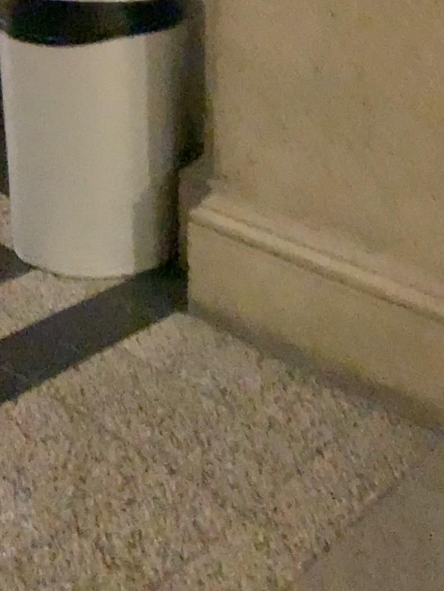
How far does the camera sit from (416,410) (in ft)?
6.03

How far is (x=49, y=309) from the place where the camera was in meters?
2.22

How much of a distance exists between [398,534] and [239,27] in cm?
98

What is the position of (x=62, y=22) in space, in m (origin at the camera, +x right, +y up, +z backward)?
(-0.35, 0.59, -2.02)

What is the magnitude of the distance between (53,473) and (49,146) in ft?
2.61

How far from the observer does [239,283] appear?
203 cm

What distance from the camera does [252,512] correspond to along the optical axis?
1638mm

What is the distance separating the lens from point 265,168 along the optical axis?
6.26ft

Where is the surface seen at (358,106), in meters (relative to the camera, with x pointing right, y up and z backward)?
(0.25, 0.35, -1.70)

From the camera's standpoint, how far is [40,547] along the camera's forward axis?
1.57 meters

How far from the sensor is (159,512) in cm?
164

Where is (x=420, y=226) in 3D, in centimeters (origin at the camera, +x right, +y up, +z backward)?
(36, 13, -170)

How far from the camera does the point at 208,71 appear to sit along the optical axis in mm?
2072

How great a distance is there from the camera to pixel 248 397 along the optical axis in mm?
1925
